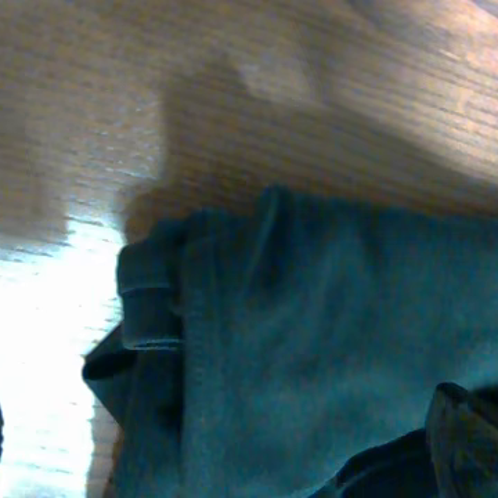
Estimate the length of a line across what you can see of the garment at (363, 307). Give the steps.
Real size ≈ 8.6 cm
Endpoints: (363, 204), (363, 451)
Apparent size = 451 - 204 = 247 px
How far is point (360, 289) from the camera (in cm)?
14.2
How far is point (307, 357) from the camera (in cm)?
14.0
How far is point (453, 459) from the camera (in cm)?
8.6
